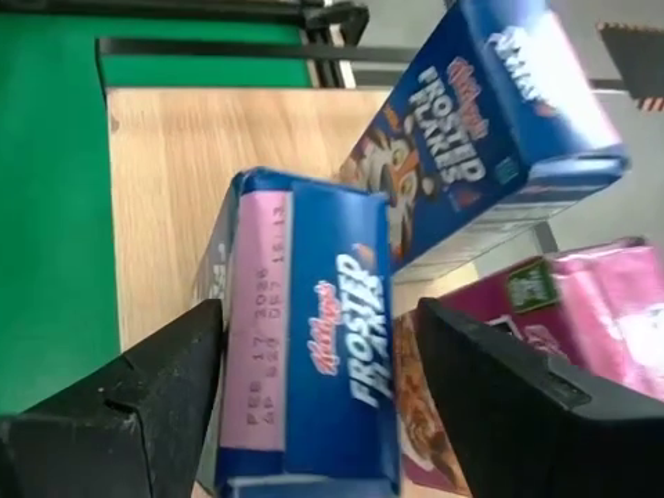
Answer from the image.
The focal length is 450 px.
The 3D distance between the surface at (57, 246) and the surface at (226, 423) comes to 32 cm.
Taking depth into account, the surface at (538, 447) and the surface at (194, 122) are 23 cm apart.
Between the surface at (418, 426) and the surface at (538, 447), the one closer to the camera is the surface at (538, 447).
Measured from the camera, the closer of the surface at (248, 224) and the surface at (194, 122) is the surface at (248, 224).
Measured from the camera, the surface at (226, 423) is 9 cm away.
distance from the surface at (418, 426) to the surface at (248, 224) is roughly 14 cm
